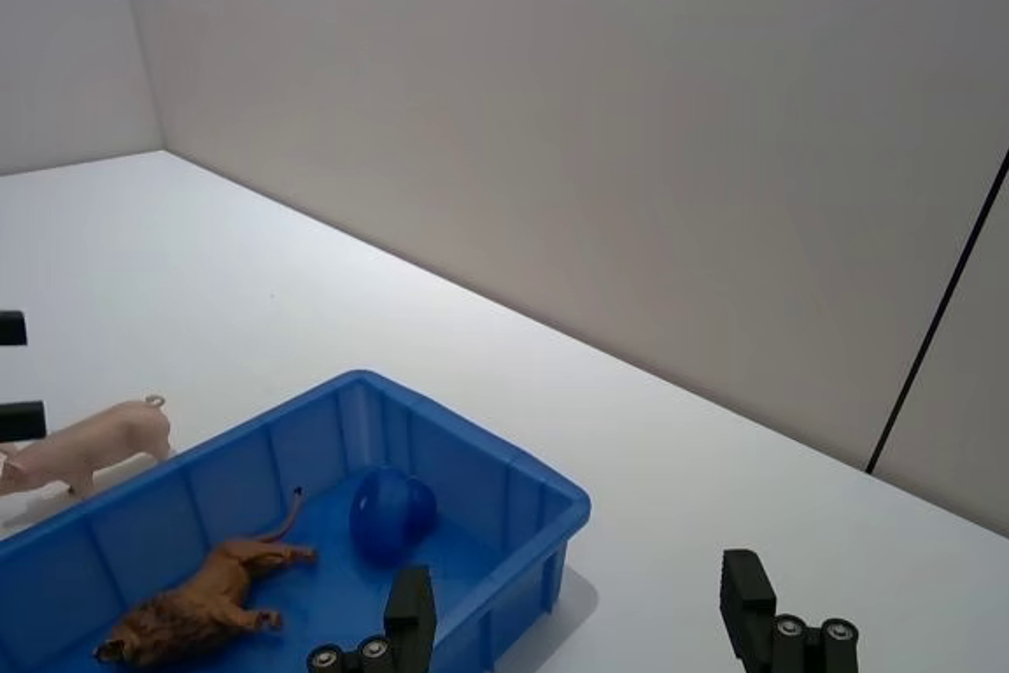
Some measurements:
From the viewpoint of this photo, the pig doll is 39 centimetres away.
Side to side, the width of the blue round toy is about 4 centimetres.
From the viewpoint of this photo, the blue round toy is 38 centimetres away.
